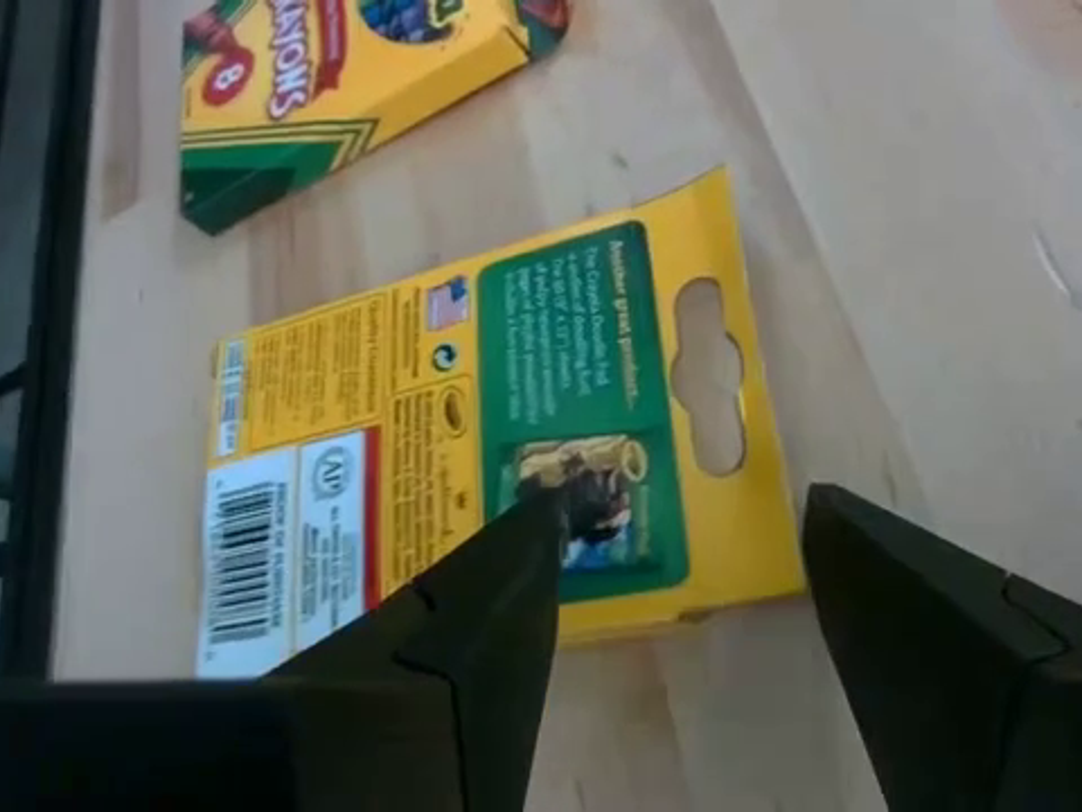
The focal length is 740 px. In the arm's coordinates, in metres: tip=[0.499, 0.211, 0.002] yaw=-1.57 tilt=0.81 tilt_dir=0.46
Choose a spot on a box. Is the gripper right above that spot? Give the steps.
Box: at (463, 391)
Going straight down, the gripper lands at: (698, 522)
Gap right in the image: about -0.041 m
Gap up in the image: about 0.025 m
Image right, in the arm's axes = (cos(yaw), sin(yaw)) = (cos(-1.57), sin(-1.57)) = (0.001, -1.000)
Image up, in the arm's axes = (-sin(yaw), cos(yaw)) = (1.000, 0.001)
Move = gap right * image right + gap up * image up = -0.041 * (0.001, -1.000) + 0.025 * (1.000, 0.001) = (0.025, 0.041) m
Goal = tip + move = (0.499, 0.211) + (0.025, 0.041) = (0.524, 0.252) m
Distance to move = sqrt(0.025^2 + 0.041^2) = 0.048 m
Lined up (within 0.02 m)? 0.048 >= 0.02, so no
